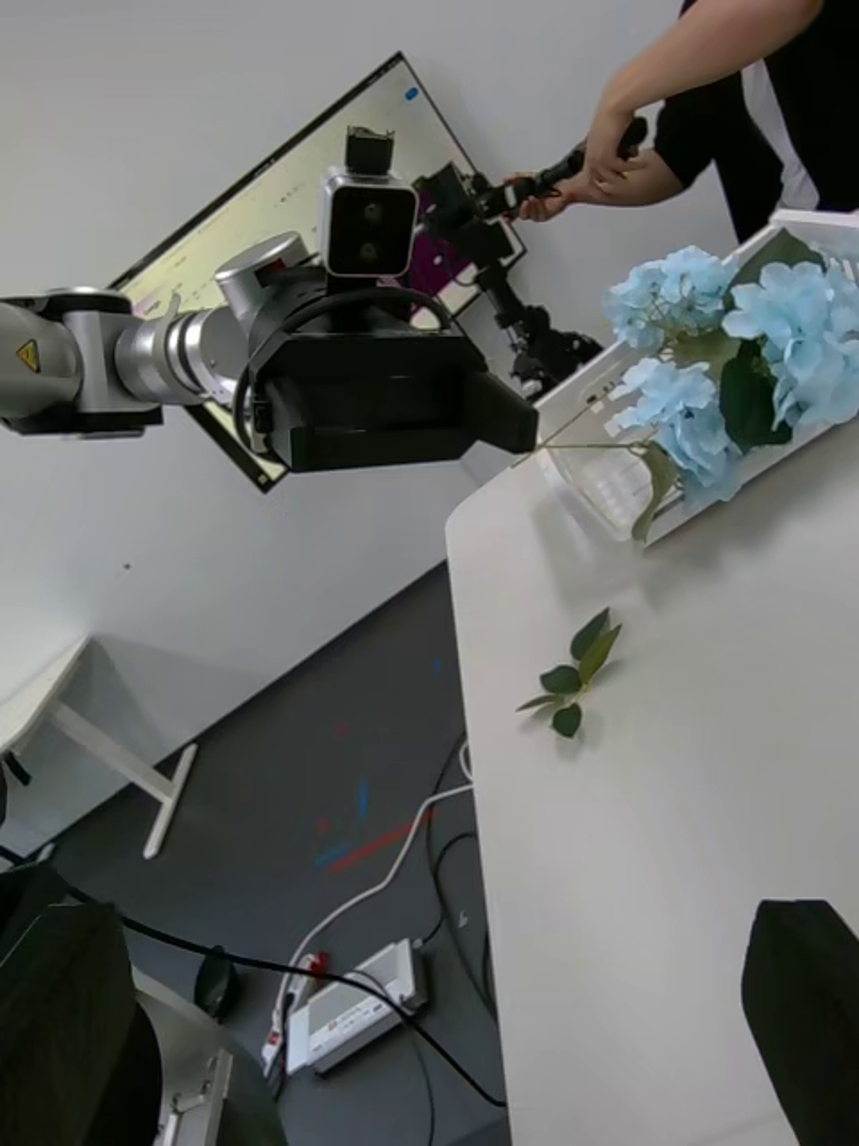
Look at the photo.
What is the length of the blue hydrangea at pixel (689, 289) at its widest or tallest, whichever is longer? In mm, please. It's about 137 millimeters long.
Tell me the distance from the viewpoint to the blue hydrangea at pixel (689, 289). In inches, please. The blue hydrangea at pixel (689, 289) sits about 29.1 inches away.
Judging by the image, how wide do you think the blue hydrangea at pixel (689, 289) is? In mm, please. 85 millimeters, roughly.
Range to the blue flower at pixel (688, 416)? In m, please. Roughly 0.619 meters from the viewpoint.
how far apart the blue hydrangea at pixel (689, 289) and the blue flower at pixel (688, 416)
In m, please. Approximately 0.207 meters.
